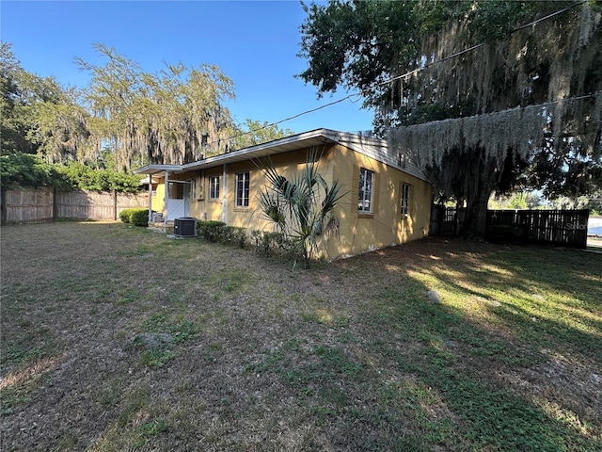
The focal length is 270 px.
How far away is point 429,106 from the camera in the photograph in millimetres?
8594

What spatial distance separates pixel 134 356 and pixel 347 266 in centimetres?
445

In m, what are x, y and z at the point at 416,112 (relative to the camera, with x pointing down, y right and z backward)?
(-3.77, 3.84, -9.05)

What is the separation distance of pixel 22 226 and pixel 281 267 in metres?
12.2

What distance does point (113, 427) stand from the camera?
173cm

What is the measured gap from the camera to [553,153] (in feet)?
31.4

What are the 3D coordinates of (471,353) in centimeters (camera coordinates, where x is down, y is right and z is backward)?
(129, 173, -276)

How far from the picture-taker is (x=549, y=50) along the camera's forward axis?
20.6 ft

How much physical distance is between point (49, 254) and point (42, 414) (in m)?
5.70

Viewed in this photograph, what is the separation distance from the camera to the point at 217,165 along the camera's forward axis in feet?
33.0

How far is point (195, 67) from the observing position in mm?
18938

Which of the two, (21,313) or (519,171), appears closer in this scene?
(21,313)

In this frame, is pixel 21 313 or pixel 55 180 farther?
pixel 55 180

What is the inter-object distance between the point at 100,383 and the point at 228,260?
405cm

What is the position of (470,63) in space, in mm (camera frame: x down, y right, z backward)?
(-4334, 4535, -7266)

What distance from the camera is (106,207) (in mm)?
16109

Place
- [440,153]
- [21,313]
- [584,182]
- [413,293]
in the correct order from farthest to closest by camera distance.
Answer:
[584,182]
[440,153]
[413,293]
[21,313]

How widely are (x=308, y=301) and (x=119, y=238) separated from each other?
7.38 metres

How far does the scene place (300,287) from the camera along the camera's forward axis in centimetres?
461

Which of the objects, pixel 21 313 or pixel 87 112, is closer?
pixel 21 313

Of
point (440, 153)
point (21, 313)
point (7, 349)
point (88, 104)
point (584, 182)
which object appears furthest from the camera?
point (88, 104)

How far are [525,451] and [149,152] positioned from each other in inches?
829

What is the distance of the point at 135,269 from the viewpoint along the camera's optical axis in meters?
5.16
